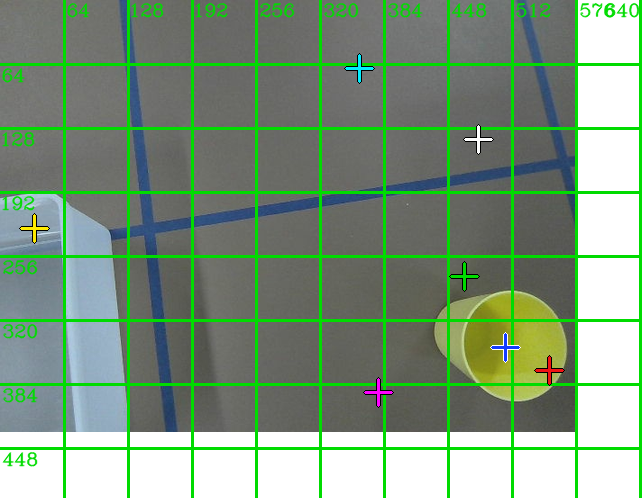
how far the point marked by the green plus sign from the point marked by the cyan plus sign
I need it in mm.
About 237 mm
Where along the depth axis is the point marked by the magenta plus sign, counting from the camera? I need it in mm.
About 391 mm
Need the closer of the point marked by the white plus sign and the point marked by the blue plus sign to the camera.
The point marked by the blue plus sign
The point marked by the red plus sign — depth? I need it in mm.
About 327 mm
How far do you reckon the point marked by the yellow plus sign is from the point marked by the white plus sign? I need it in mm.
About 437 mm
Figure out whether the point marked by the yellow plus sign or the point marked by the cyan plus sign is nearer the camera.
The point marked by the yellow plus sign
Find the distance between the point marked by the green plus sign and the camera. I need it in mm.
About 411 mm
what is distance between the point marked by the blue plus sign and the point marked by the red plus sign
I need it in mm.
About 46 mm
